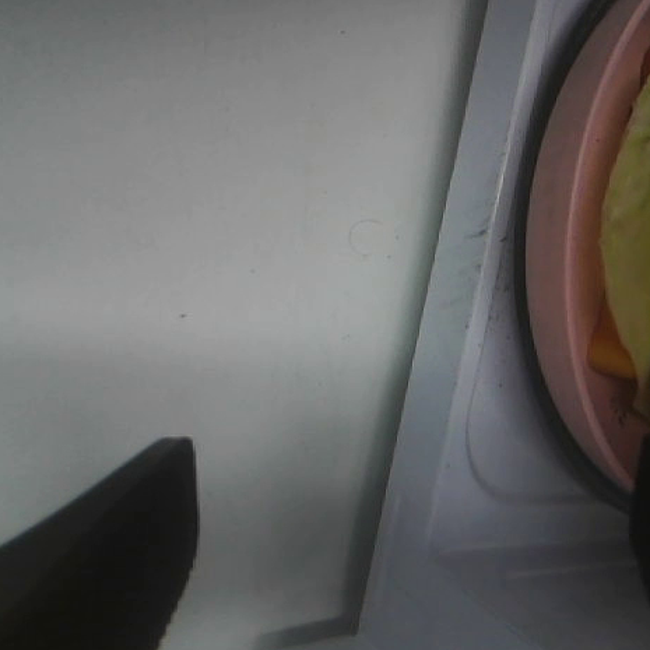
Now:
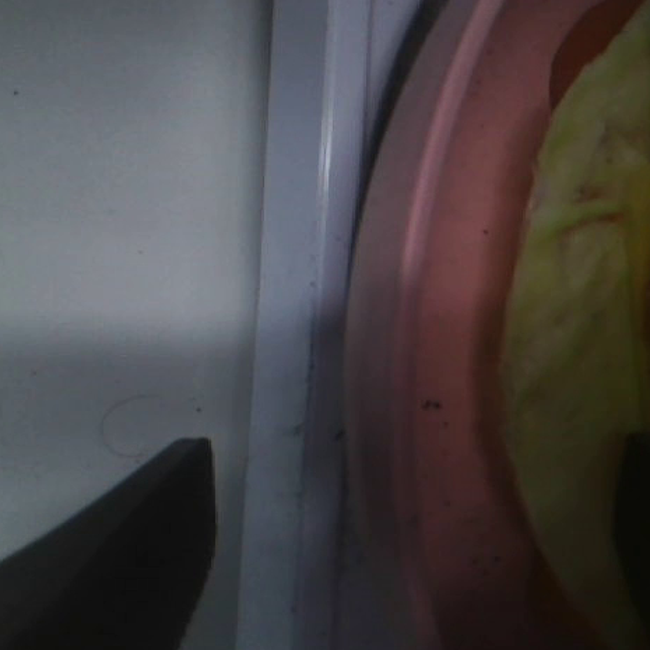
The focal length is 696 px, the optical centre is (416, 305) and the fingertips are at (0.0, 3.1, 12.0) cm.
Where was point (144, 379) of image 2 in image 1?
[374, 208]
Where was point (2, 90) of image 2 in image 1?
out of view
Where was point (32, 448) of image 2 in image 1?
[316, 233]
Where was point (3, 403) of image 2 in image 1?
[306, 200]
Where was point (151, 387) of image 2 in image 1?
[376, 215]
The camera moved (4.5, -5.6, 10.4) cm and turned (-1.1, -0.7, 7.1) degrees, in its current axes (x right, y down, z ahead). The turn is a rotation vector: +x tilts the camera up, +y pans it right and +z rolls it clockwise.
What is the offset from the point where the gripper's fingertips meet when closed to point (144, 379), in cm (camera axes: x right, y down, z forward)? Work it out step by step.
In image 1: (374, 208)
Lens distortion: small
With the camera's turn undone = (374, 208) rotated by (1.1, 0.7, -7.1) degrees = (370, 200)
Disparity in x = 370 − 144 = 226 px
Pixels from centre = 370 − 416 = -46 px
Depth = (focal length × move right − pixels from centre × move ahead) ÷ disparity = (696 × 4.5 − (-46) × 10.4) ÷ 226 = (3132 − (-478.4)) ÷ 226 = 3610.4 ÷ 226 = 16.0 cm
Right of the camera = (x − centre x) × depth ÷ focal length = (144 − 416) × 16.0 ÷ 696 = -6.3 cm
Down from the camera = (y − centre y) × depth ÷ focal length = (379 − 305) × 16.0 ÷ 696 = 1.7 cm
From the fingertips = (right, down, depth) − fingertips = (-6.3, 1.7, 16.0) − (0.0, 3.1, 12.0) = (-6.3, -1.4, 4.0) cm
Between the fingers? no
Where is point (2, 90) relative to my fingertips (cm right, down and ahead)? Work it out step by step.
In image 1: out of view, so can't triangulate
Estimated depth ≈ 14.1 cm
Right of the camera = (x − centre x) × depth ÷ focal length = (2 − 416) × 14.1 ÷ 696 = -8.4 cm
Down from the camera = (y − centre y) × depth ÷ focal length = (90 − 305) × 14.1 ÷ 696 = -4.4 cm
From the fingertips = (right, down, depth) − fingertips = (-8.4, -4.4, 14.1) − (0.0, 3.1, 12.0) = (-8.4, -7.5, 2.1) cm
Between the fingers? no
